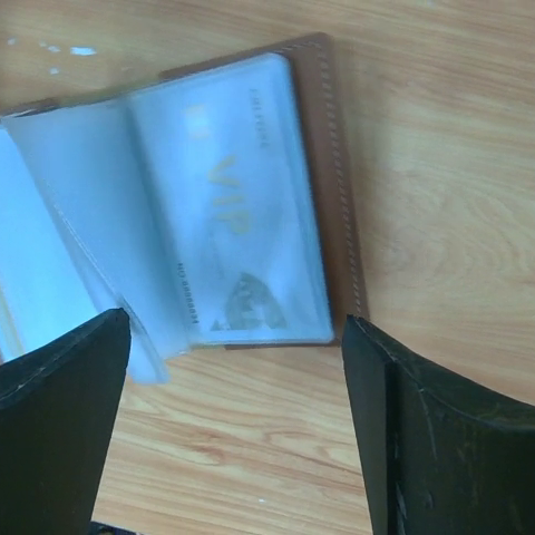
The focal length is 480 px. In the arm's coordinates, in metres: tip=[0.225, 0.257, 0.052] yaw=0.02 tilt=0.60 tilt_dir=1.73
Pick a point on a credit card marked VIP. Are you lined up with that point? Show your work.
Credit card marked VIP: pixel (231, 212)
Spot straight below the gripper: (243, 295)
Error right in the image: about -0.003 m
Error up in the image: about 0.030 m
Image right, in the arm's axes = (cos(yaw), sin(yaw)) = (cos(0.02), sin(0.02)) = (1.000, 0.020)
Image up, in the arm's axes = (-sin(yaw), cos(yaw)) = (-0.020, 1.000)
Move = error right * image right + error up * image up = -0.003 * (1.000, 0.020) + 0.030 * (-0.020, 1.000) = (-0.004, 0.030) m
New position = tip + move = (0.225, 0.257) + (-0.004, 0.030) = (0.221, 0.287) m
Length of the move = sqrt((-0.004)^2 + 0.030^2) = 0.030 m
Lined up (within 0.02 m)? 0.030 >= 0.02, so no
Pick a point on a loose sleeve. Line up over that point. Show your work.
Loose sleeve: pixel (103, 240)
Spot straight below the gripper: (243, 295)
Error right in the image: about -0.049 m
Error up in the image: about 0.021 m
Image right, in the arm's axes = (cos(yaw), sin(yaw)) = (cos(0.02), sin(0.02)) = (1.000, 0.020)
Image up, in the arm's axes = (-sin(yaw), cos(yaw)) = (-0.020, 1.000)
Move = error right * image right + error up * image up = -0.049 * (1.000, 0.020) + 0.021 * (-0.020, 1.000) = (-0.049, 0.020) m
New position = tip + move = (0.225, 0.257) + (-0.049, 0.020) = (0.176, 0.277) m
Length of the move = sqrt((-0.049)^2 + 0.020^2) = 0.053 m
Lined up already (within 0.02 m)? 0.053 >= 0.02, so no
